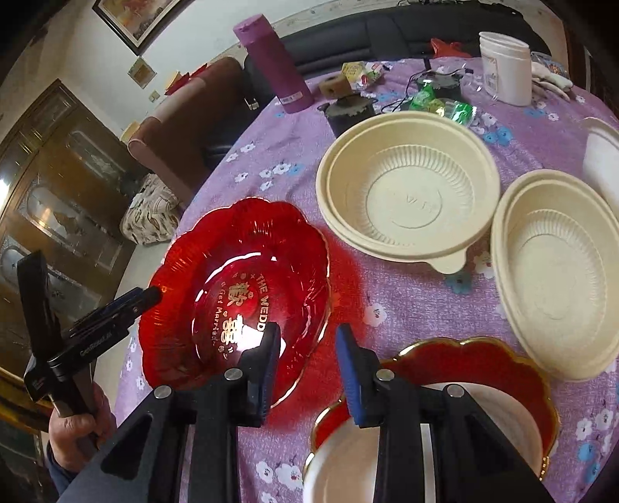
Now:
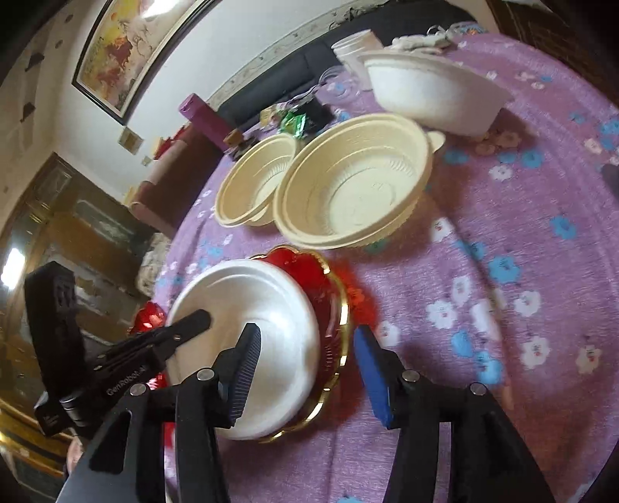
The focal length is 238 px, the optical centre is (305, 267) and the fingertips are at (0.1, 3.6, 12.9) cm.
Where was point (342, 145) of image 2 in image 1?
[548, 196]
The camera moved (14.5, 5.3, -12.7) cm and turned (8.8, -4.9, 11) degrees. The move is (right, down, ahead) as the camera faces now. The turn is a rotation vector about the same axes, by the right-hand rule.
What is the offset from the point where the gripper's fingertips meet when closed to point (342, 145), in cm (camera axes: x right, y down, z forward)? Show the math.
Same point in image 1: (548, 196)
Lens distortion: too large to triangulate
Depth by eye ≈ 22.3 cm
Right of the camera ≈ 3.9 cm
Down from the camera ≈ -12.7 cm
From the fingertips = (right, down, depth) − fingertips = (3.9, -12.7, 22.3) − (0.1, 3.6, 12.9) = (3.8, -16.3, 9.4) cm
Would closing now pinch that exact spot? no
